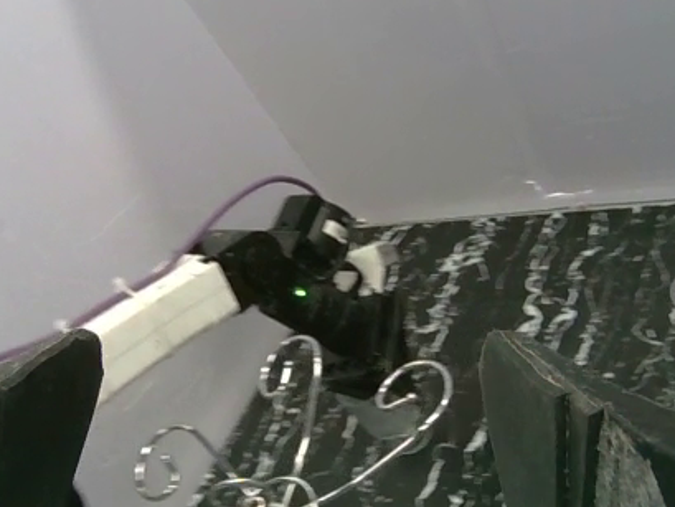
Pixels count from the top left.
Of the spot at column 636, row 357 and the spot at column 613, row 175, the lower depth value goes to the spot at column 636, row 357.
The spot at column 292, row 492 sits 78 centimetres from the camera.
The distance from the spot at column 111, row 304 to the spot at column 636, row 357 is 52 centimetres.
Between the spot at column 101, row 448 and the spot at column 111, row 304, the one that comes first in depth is the spot at column 111, row 304.
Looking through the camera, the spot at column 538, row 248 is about 86 centimetres away.
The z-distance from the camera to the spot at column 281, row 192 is 107 centimetres.
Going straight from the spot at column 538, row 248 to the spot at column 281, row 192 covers 42 centimetres.
